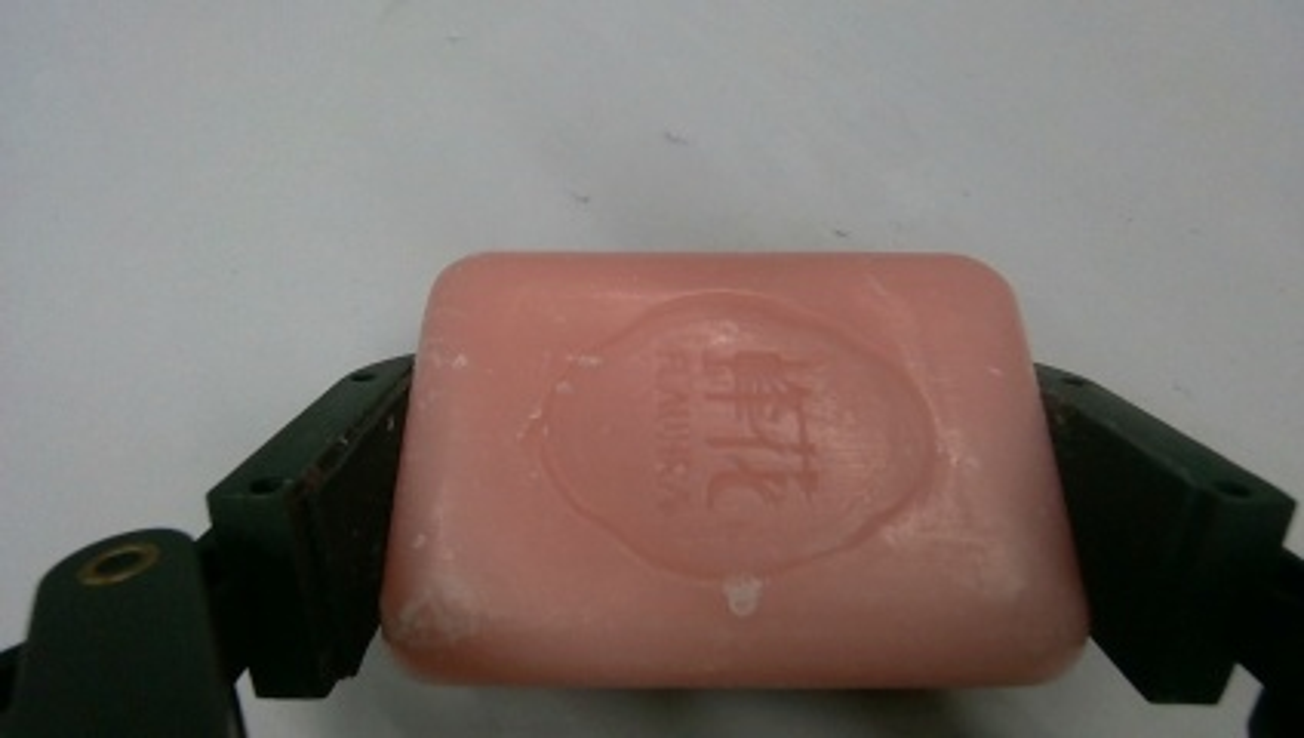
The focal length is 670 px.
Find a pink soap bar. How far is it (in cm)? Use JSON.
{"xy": [727, 499], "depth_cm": 7.2}
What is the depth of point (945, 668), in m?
0.069
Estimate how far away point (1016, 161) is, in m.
0.127
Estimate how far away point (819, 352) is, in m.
0.079
